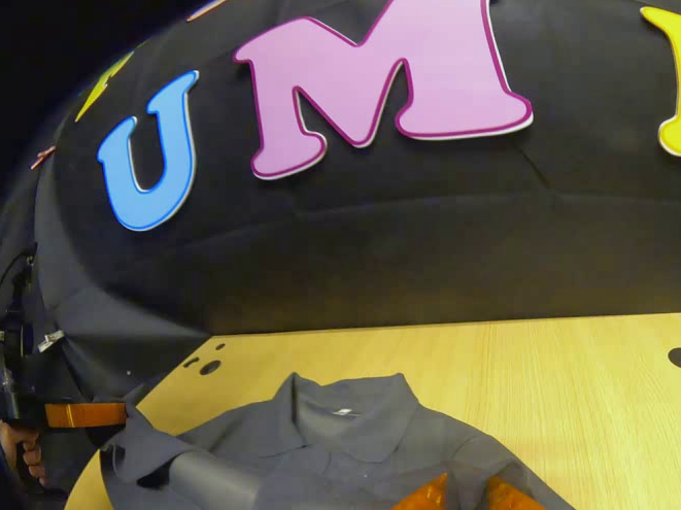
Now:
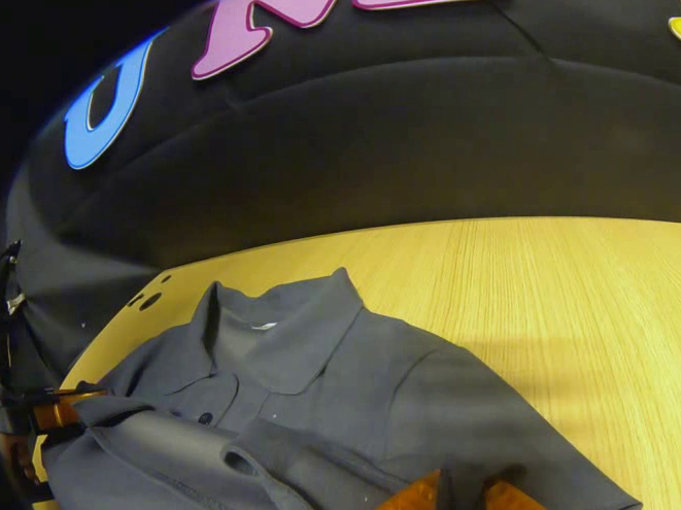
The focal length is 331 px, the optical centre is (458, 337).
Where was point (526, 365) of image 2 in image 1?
[530, 445]
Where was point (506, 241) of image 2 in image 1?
[519, 344]
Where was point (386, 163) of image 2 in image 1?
[426, 277]
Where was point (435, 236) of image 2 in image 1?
[464, 338]
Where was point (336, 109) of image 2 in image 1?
[385, 232]
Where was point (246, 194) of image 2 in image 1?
[304, 288]
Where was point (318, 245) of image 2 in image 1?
[368, 338]
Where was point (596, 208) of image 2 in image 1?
[590, 309]
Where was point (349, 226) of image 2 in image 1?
[393, 322]
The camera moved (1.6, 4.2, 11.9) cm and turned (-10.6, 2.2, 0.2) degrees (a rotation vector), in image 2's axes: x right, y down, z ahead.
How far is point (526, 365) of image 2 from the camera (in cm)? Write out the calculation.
Match in image 1: (530, 445)
Lens distortion: too large to triangulate
Depth by eye: about 20.6 cm
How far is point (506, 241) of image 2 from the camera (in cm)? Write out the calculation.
Match in image 1: (519, 344)
Lens distortion: too large to triangulate
Depth by eye: about 33.9 cm
